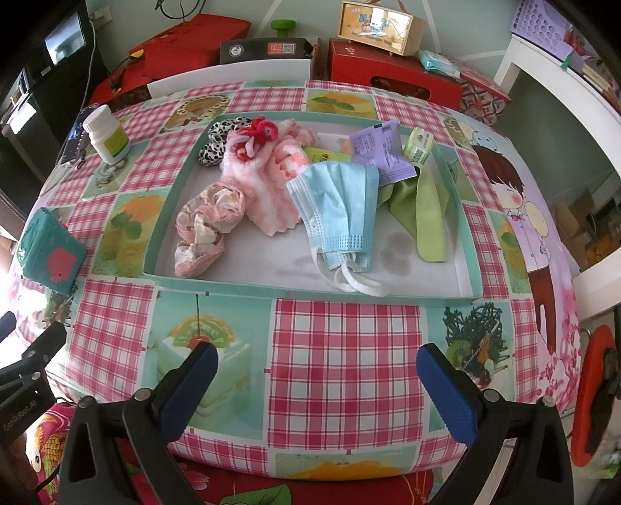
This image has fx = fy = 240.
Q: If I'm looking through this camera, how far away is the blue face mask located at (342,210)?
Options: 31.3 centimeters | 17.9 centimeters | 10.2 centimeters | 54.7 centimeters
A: 17.9 centimeters
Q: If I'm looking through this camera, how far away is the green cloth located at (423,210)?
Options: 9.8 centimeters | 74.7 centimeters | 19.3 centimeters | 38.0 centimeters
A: 19.3 centimeters
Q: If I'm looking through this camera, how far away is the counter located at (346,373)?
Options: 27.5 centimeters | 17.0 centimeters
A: 17.0 centimeters
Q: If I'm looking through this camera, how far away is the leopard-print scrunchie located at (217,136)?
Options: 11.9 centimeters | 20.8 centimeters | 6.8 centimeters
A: 20.8 centimeters
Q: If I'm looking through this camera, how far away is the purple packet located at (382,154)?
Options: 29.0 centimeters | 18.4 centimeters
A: 18.4 centimeters
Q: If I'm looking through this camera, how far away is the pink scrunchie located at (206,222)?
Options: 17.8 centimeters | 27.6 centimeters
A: 17.8 centimeters
